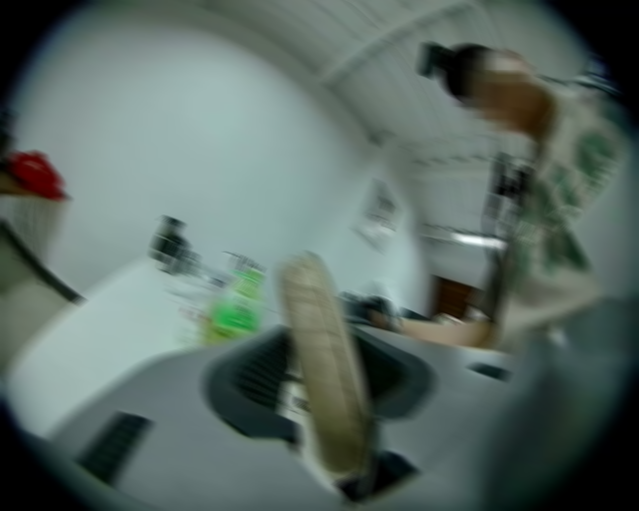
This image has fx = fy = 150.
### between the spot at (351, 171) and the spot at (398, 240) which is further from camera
the spot at (398, 240)

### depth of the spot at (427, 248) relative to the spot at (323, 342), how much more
2.96 meters

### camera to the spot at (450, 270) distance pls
3.16 meters

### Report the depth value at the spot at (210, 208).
0.84 meters

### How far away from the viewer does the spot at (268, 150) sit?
0.94 meters

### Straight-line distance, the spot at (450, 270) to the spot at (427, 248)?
1.07 meters

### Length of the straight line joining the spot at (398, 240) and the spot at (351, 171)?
0.97 meters

